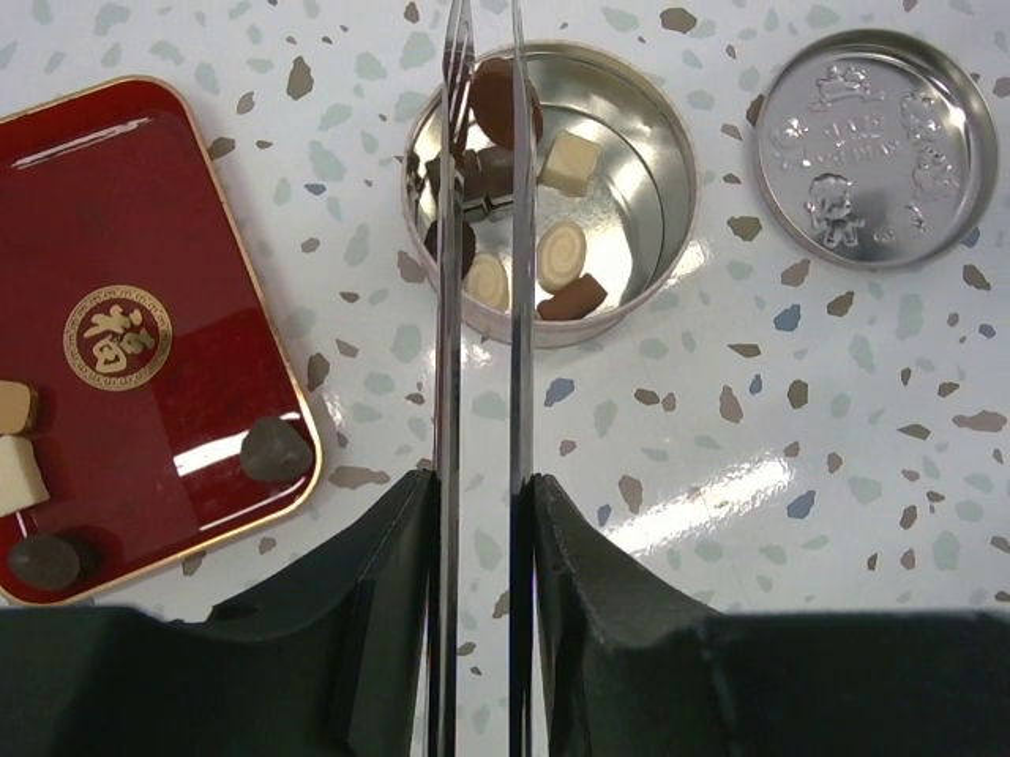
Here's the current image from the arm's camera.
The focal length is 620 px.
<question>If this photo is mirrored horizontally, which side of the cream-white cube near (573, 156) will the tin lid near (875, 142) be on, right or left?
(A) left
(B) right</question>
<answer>A</answer>
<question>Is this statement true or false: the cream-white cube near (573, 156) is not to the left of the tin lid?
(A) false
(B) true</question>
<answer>A</answer>
